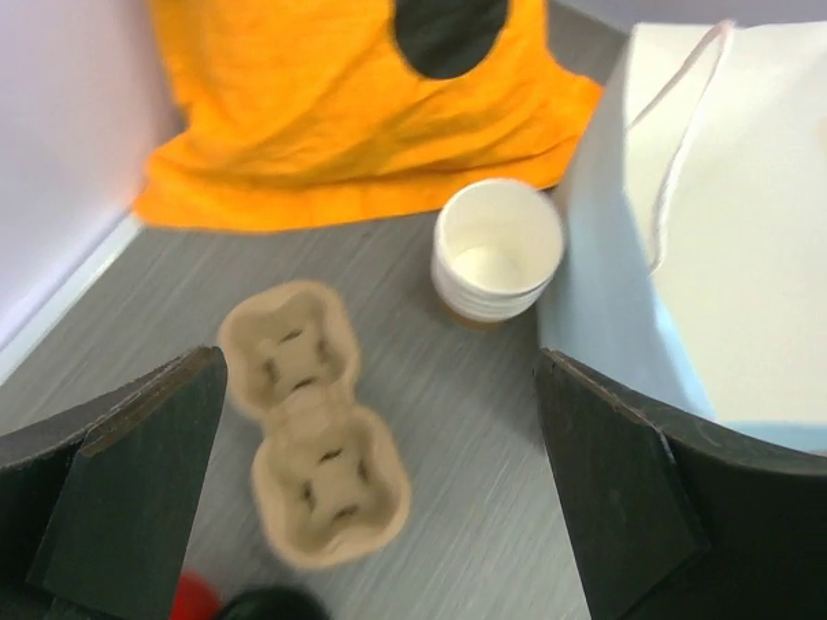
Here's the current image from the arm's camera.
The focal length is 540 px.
Input: How far am I from the paper cup, measured at the fingertips? Measure in cm. Answer in JSON.
Output: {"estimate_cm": 24.9}
